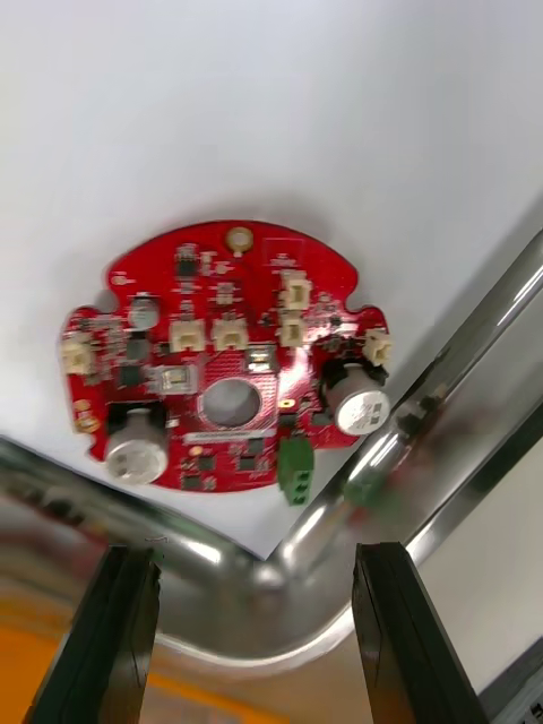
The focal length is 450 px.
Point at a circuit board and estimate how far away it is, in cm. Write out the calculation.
Location: (231, 345)
Edge pixels: (68, 383), (386, 327)
Apparent size = sqrt((386 - 68)^2 + (383 - 327)^2) = 323 px
Actual size ≈ 9.0 cm
Distance from the camera = focal length * actual size / apparent size = 450 * 9.0 / 323 = 12.5 cm
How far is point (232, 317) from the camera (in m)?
0.118
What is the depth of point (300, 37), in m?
0.110
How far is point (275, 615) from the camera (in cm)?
14.9
